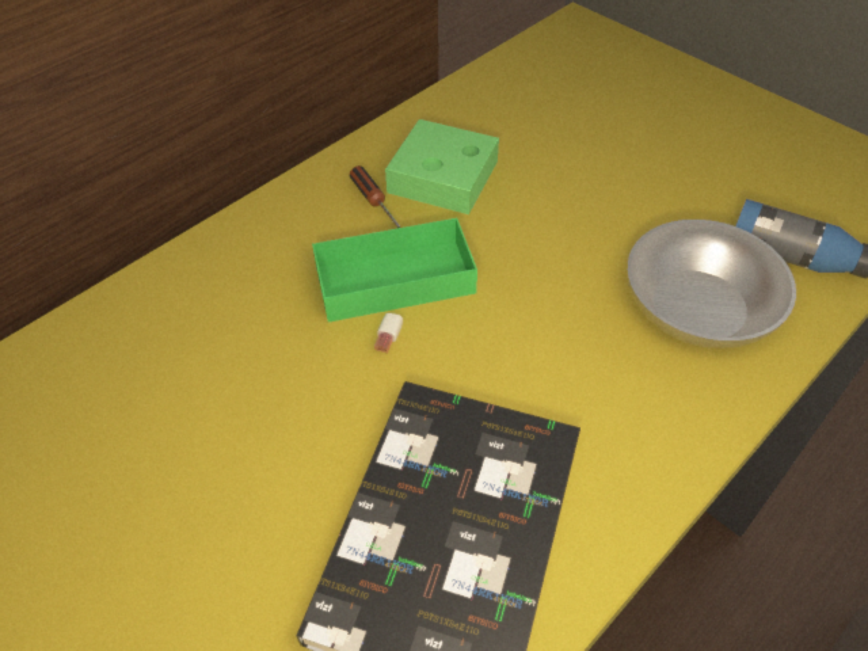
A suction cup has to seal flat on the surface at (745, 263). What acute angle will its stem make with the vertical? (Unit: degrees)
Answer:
approximately 50 deg
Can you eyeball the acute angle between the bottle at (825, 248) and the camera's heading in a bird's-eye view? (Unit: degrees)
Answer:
approximately 62 deg
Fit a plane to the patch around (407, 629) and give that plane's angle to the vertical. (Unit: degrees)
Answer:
approximately 90 deg
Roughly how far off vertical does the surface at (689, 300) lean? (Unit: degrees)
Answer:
approximately 90 deg
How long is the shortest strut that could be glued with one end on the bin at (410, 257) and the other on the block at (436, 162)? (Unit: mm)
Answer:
approximately 40 mm
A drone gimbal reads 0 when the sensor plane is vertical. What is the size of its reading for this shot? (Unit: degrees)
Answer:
approximately 51 deg
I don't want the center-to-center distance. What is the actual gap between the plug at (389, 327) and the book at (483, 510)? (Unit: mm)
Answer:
approximately 45 mm
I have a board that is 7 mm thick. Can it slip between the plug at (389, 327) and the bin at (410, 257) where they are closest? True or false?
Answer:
true
